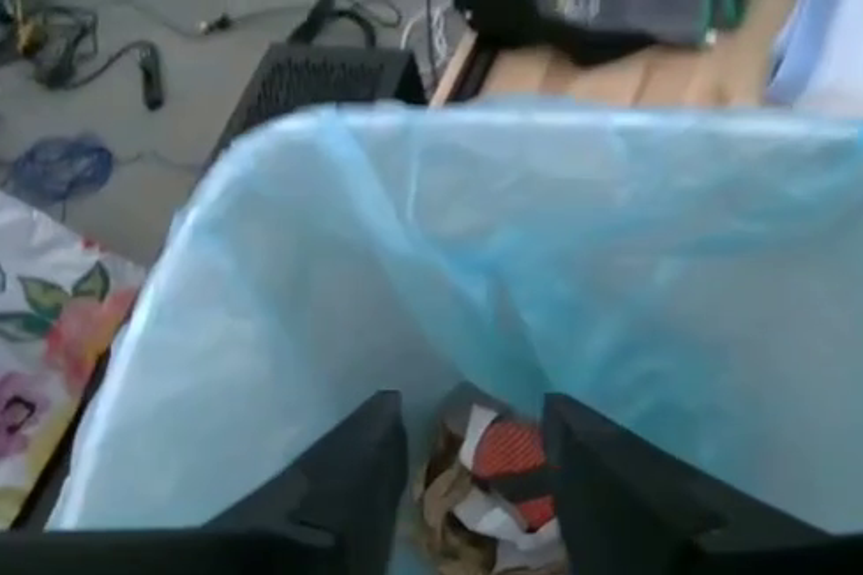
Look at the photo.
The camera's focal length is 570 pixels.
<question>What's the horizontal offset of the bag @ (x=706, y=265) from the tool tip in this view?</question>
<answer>right: 7.8 cm</answer>
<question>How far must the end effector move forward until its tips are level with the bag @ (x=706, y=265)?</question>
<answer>7.9 cm</answer>
